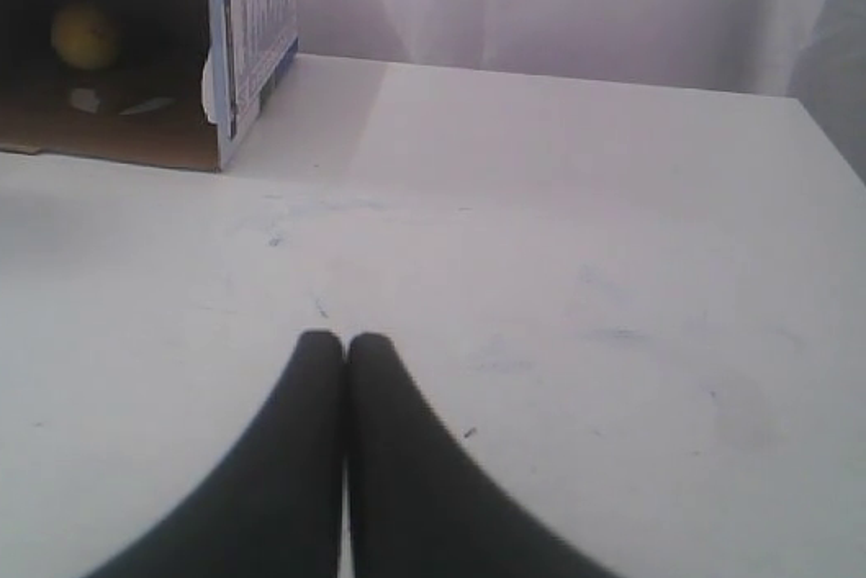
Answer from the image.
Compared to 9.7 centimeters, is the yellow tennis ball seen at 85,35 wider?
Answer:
No
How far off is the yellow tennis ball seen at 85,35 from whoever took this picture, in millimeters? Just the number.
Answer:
677
